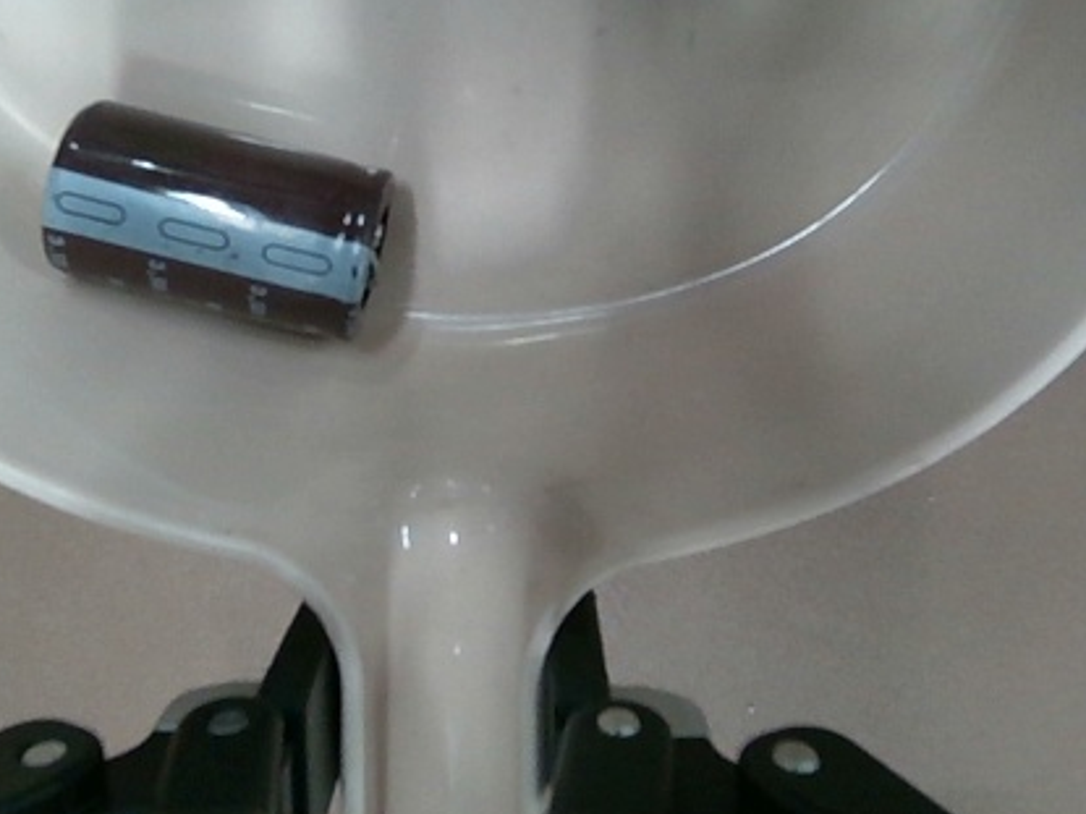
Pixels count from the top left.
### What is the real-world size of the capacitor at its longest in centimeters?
Approximately 5.8 centimeters

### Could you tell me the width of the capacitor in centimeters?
Approximately 3.1 centimeters

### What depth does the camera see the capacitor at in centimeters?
Approximately 17.8 centimeters

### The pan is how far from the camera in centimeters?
Approximately 18.8 centimeters

